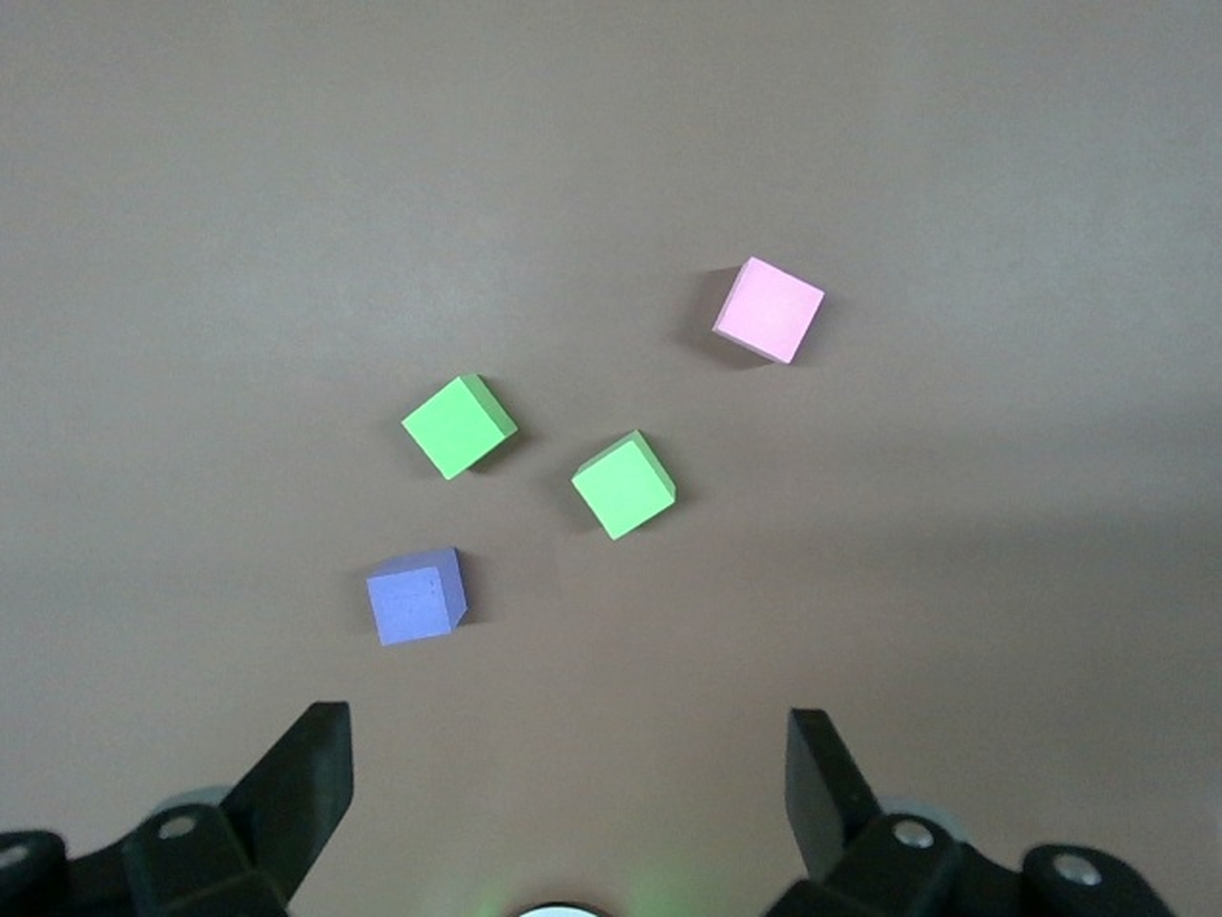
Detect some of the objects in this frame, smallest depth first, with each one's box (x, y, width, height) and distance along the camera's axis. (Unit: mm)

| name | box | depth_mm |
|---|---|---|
| pink cube | [714, 258, 111, 105] | 563 |
| green cube | [403, 374, 114, 106] | 584 |
| green cube | [573, 432, 103, 107] | 585 |
| blue cube | [367, 548, 101, 98] | 613 |

